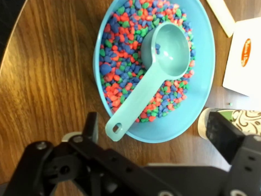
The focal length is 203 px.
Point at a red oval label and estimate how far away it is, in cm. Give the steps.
Position in the image: (246, 52)
Edges: (243, 67), (248, 38)
Apparent size = √((248 - 243)² + (67 - 38)²) = 29 px
True size ≈ 5.4 cm
Distance = focal length · true size / apparent size = 203 · 5.4 / 29 = 37.8 cm
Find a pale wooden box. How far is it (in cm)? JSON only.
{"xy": [237, 77], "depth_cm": 38.3}
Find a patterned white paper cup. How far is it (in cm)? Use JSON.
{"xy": [255, 121], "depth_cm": 29.7}
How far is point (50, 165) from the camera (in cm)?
10.4
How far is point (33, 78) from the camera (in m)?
0.21
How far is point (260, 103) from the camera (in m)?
0.50
